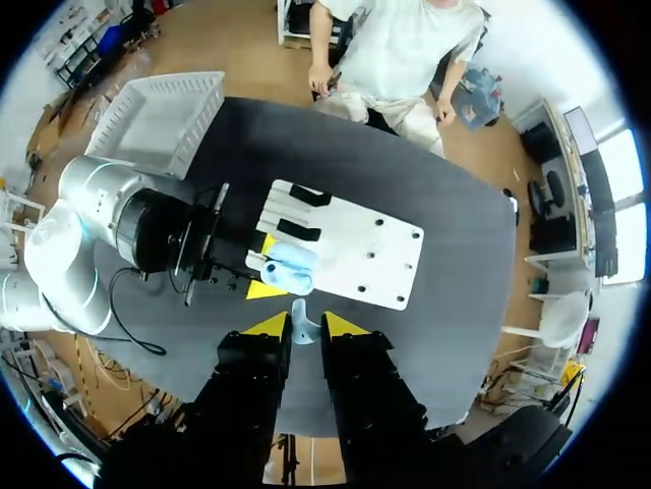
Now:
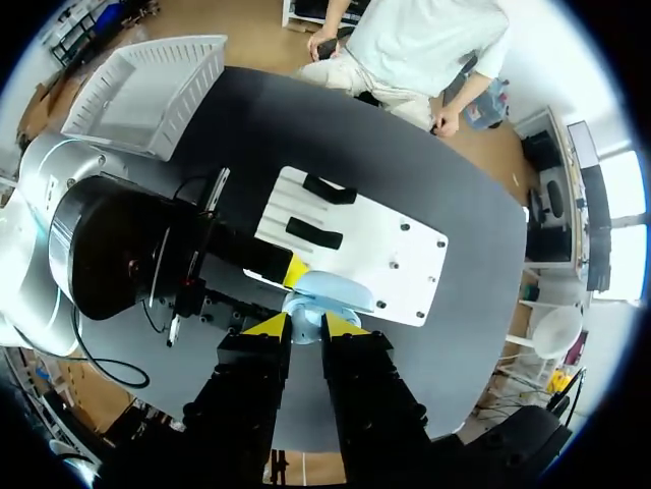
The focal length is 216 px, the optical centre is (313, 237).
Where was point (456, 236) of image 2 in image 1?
[431, 228]
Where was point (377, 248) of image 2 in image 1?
[355, 241]
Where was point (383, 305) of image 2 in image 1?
[363, 289]
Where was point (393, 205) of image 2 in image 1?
[368, 204]
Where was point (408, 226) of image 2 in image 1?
[382, 221]
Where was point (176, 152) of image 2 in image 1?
[189, 172]
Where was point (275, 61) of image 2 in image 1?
[273, 79]
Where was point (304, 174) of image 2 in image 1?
[290, 185]
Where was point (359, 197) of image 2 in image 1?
[335, 199]
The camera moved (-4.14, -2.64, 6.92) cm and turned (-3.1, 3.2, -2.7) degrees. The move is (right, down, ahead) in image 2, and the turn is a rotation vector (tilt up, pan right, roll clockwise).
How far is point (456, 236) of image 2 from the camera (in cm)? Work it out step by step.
In image 1: (431, 228)
Lens distortion: too large to triangulate
Depth ≈ 33.7 cm
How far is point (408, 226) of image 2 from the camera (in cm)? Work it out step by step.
In image 1: (382, 221)
Lens distortion: too large to triangulate
Depth ≈ 30.4 cm
